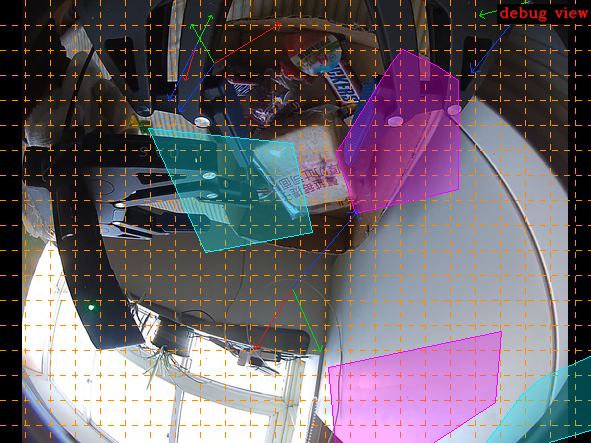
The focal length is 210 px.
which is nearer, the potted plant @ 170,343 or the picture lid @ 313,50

the picture lid

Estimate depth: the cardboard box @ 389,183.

7.4 inches

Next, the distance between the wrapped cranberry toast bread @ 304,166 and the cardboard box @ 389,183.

3.3 inches

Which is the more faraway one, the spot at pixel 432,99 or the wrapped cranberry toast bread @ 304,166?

the wrapped cranberry toast bread @ 304,166

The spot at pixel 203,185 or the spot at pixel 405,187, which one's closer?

the spot at pixel 203,185

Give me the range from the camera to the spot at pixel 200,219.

7.7 inches

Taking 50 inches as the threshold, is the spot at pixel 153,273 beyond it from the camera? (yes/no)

no

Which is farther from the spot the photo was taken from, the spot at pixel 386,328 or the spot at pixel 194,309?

the spot at pixel 194,309

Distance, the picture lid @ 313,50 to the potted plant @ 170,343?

31.0 inches

